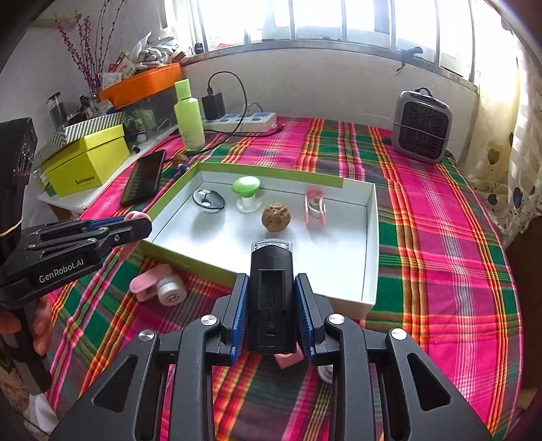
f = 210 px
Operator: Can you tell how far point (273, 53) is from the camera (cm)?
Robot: Roughly 43.3 cm
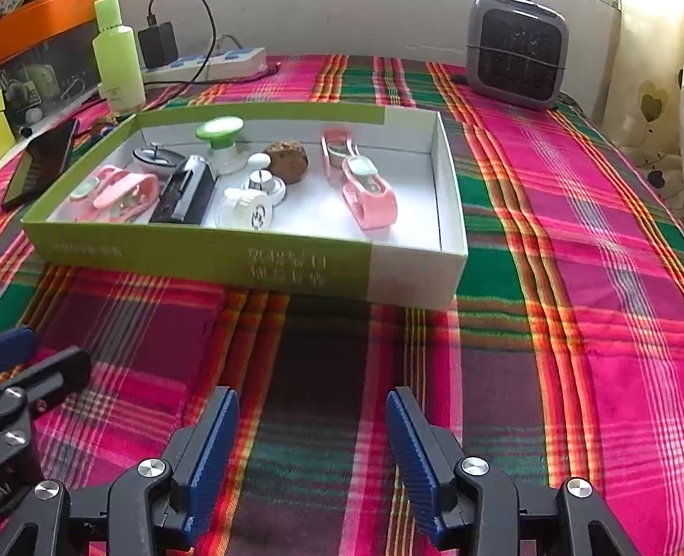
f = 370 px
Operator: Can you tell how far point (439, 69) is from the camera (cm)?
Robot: Roughly 45.5 cm
